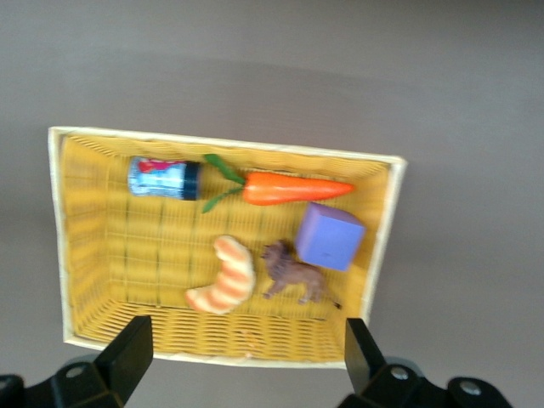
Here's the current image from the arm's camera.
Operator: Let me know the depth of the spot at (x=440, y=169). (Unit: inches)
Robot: I'd estimate 17.5 in.
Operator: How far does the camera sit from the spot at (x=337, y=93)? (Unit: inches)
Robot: The spot at (x=337, y=93) sits about 16.3 in away.
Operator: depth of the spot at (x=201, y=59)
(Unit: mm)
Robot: It's 398 mm away.
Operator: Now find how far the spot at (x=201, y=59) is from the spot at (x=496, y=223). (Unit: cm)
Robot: approx 46.2 cm
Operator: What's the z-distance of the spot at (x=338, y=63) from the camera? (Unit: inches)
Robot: I'd say 16.0 in.
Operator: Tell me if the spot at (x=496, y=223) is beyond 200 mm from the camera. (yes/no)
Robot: yes
